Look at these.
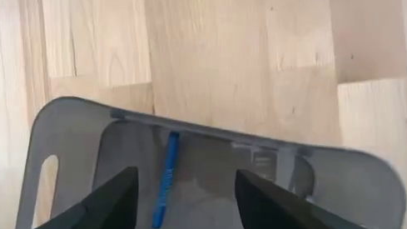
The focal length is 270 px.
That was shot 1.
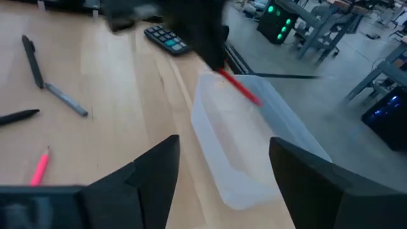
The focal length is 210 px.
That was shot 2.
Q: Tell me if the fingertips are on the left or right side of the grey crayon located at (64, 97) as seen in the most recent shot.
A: right
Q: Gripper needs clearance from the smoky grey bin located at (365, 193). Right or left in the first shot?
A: left
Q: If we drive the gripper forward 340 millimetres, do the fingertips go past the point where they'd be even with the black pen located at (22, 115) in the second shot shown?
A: yes
